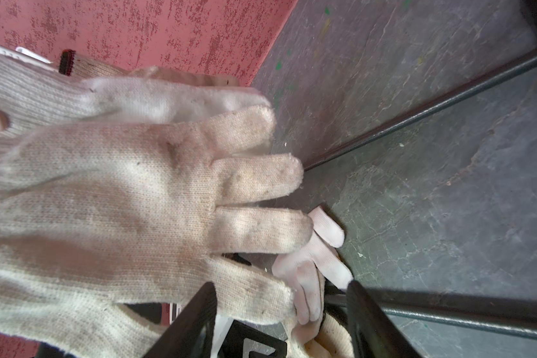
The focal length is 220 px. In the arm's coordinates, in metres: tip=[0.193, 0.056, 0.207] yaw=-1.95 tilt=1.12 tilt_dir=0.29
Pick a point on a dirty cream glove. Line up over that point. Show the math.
Dirty cream glove: at (110, 216)
Where the gripper would land: (445, 270)
Gap right in the picture ≈ -0.067 m
Gap up in the picture ≈ 0.033 m
Picture right, in the arm's axes = (cos(yaw), sin(yaw)) = (cos(-1.95), sin(-1.95)) = (-0.370, -0.929)
Picture up, in the arm's axes = (-sin(yaw), cos(yaw)) = (0.929, -0.370)
Move = gap right × picture right + gap up × picture up = -0.067 × (-0.370, -0.929) + 0.033 × (0.929, -0.370) = (0.055, 0.050) m
New position = tip + move = (0.193, 0.056) + (0.055, 0.050) = (0.248, 0.106) m
Distance to move = √(0.055² + 0.050²) = 0.074 m
Lined up already (within 0.02 m)? 0.074 ≥ 0.02, so no
